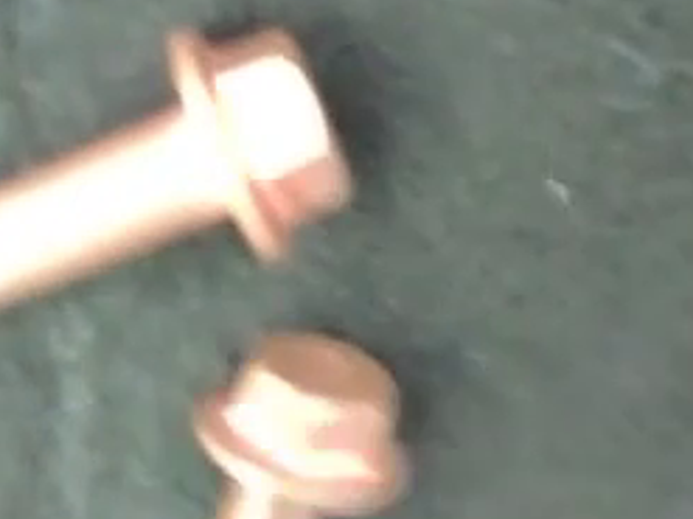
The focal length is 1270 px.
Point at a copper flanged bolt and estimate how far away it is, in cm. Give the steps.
Position in the image: (298, 433)
Edge pixels: (215, 394), (342, 517)
Size in the image = sqrt((342 - 215)**2 + (517 - 394)**2) = 177 px
True size ~ 1.7 cm
Depth = focal length * true size / size in the image = 1270 * 1.7 / 177 = 12.2 cm
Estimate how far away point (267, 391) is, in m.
0.118
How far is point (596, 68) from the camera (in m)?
0.116
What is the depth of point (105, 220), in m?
0.108
